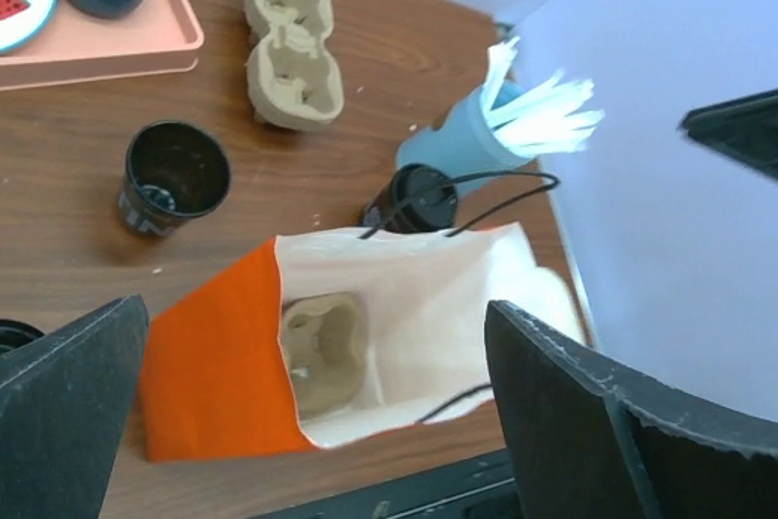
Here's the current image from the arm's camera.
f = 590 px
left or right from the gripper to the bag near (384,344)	right
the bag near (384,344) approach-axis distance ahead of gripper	205 mm
